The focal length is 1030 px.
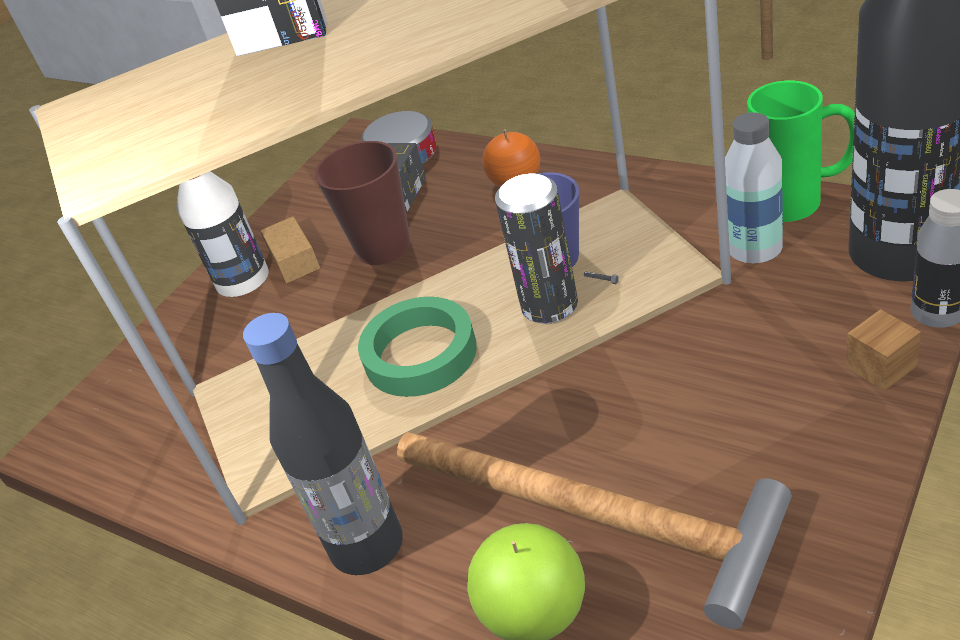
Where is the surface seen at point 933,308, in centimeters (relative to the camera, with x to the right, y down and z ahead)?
(36.8, -0.9, 83.4)

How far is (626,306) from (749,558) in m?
0.29

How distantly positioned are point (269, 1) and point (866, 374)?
53.8cm

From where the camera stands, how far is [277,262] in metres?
1.05

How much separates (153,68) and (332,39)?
5.60 inches

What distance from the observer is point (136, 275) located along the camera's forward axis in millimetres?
2397

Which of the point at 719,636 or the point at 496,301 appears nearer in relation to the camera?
the point at 719,636

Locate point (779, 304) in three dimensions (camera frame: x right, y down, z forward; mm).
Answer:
(263, -14, 902)

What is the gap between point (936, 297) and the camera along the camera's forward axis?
0.83 meters

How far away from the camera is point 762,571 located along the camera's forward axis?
699mm

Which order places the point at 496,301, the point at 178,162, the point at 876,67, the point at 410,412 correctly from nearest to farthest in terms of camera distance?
1. the point at 178,162
2. the point at 876,67
3. the point at 410,412
4. the point at 496,301

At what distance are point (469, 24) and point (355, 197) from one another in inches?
11.97

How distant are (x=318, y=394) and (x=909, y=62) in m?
0.49

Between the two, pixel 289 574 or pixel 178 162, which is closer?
pixel 178 162

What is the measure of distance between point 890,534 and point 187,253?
1.99 metres

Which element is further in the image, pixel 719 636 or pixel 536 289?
pixel 536 289

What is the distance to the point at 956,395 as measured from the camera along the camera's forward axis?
1667 mm

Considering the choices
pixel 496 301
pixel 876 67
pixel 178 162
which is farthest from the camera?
pixel 496 301

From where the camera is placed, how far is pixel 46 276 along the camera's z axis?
2472mm

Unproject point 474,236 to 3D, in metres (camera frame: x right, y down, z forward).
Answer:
(-0.006, -0.086, 1.065)

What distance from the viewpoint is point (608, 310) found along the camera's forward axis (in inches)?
36.59

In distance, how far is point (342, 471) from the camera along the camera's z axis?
2.322 feet

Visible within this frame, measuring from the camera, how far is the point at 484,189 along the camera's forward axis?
1.12 meters
